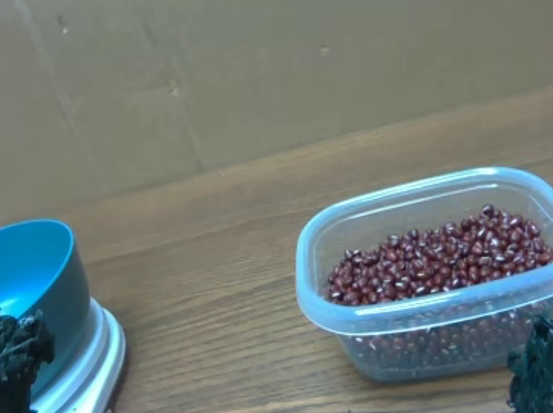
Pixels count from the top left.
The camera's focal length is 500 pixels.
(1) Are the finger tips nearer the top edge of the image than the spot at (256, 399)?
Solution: Yes.
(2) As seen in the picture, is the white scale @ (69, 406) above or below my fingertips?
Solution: Below.
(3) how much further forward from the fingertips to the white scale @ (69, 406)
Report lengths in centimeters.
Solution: 15.0 centimeters.
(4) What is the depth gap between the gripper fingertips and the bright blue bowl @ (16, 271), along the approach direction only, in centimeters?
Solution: 25.9 centimeters.
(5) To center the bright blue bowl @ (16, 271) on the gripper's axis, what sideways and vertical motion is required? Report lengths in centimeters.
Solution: 22.4 centimeters to the left, 18.1 centimeters down.
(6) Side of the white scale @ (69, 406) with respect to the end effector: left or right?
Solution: Left.
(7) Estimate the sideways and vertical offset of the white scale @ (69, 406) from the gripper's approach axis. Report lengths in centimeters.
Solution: 13.9 centimeters to the left, 20.4 centimeters down.
